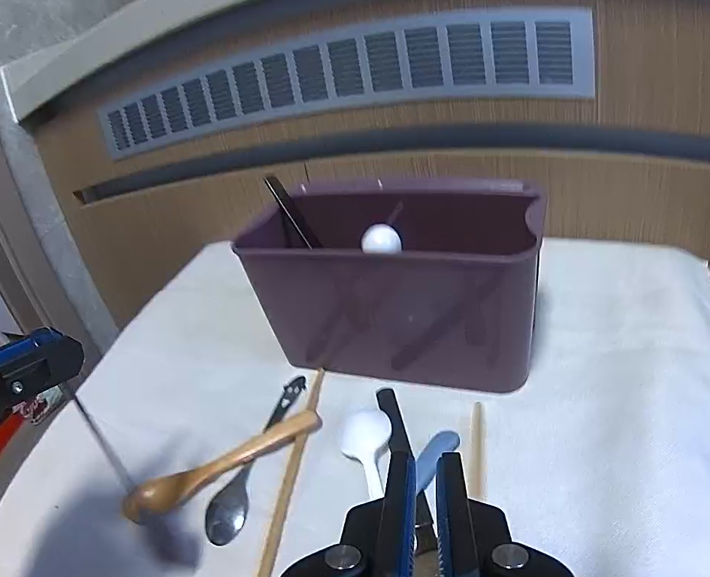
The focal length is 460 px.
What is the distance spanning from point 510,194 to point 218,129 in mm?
357

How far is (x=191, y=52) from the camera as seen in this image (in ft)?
1.464

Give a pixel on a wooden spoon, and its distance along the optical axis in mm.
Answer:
(225, 463), 270 mm

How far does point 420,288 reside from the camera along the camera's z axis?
248 millimetres

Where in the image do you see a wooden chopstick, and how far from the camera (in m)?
(475, 444), 0.249 m

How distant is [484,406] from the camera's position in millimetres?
271

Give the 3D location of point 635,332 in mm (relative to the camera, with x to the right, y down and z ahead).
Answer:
(197, 27, 282)

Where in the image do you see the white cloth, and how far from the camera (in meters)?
(616,399), 0.243 meters

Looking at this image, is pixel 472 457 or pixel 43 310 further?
pixel 43 310

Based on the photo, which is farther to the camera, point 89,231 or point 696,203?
point 89,231

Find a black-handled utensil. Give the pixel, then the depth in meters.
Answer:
(391, 414), 0.282 meters

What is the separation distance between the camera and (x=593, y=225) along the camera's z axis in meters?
0.393

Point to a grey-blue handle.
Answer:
(436, 448)

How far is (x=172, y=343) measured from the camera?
409 mm

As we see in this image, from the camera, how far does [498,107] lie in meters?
0.374

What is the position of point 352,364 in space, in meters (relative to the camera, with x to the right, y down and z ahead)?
(-0.002, 0.051, 0.313)

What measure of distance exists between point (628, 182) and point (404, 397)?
0.280 metres

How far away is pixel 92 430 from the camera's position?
326 millimetres

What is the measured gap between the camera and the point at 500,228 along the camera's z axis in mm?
285

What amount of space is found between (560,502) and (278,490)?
161mm

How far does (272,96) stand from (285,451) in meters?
0.348

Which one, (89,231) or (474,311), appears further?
(89,231)
